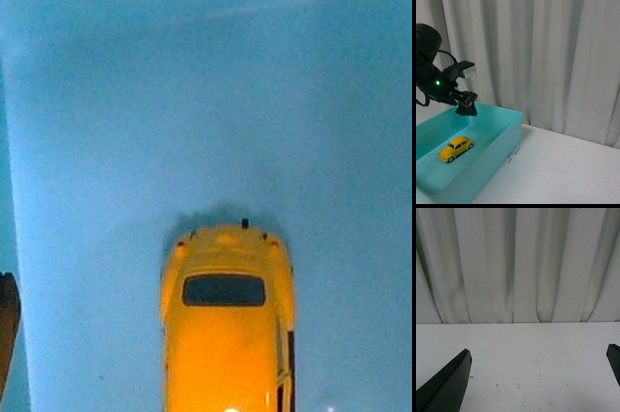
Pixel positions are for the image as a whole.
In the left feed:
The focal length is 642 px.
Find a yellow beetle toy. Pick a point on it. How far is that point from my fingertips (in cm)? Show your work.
Where the fingertips would meet: pixel (264, 277), depth ≈ 10.2 cm
Yellow beetle toy: pixel (228, 375), depth ≈ 19.2 cm
Forward = object depth - fingertip depth = 19.2 - 10.2 = 9.0 cm
Right of the fingertips ≈ -0.3 cm
Down from the fingertips ≈ 4.9 cm
Straight-line distance = √(forward² + right² + down²) = √(9.0² + (-0.3)² + 4.9²) = 10.3 cm
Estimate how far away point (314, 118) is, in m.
0.24
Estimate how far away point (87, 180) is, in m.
0.25
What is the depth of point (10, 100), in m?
0.25
